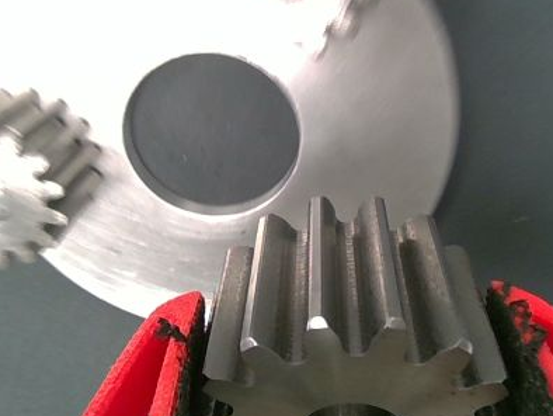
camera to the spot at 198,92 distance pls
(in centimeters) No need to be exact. I'd estimate 15 cm.
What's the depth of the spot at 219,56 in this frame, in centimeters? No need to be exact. 14 cm or so.
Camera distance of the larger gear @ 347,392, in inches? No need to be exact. Roughly 3 in from the viewpoint.
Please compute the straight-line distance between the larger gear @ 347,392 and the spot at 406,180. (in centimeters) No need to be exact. Approximately 9 cm.
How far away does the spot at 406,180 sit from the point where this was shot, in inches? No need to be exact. The camera is 6 in from the spot at 406,180.
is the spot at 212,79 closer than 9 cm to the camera nope
